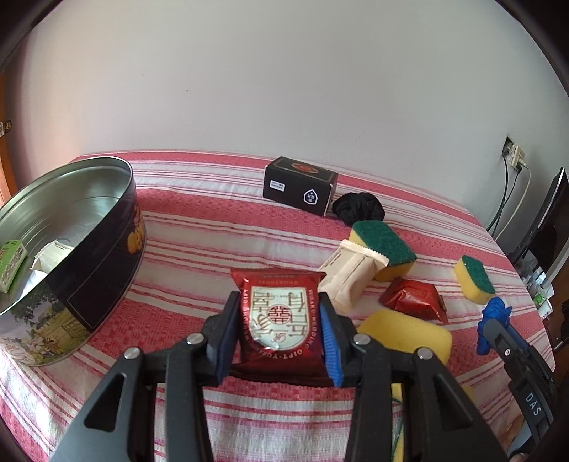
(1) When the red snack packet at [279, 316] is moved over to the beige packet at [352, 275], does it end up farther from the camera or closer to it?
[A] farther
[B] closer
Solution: [A]
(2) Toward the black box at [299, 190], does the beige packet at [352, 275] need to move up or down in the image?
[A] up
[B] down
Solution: [A]
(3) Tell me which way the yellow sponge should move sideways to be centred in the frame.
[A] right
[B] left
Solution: [B]
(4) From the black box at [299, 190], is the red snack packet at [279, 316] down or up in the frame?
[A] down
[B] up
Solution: [A]
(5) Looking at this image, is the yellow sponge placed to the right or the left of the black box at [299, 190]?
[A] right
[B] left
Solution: [A]
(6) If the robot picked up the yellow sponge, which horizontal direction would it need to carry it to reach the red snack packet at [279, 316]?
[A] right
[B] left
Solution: [B]
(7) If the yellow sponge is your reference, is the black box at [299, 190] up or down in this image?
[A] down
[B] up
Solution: [B]
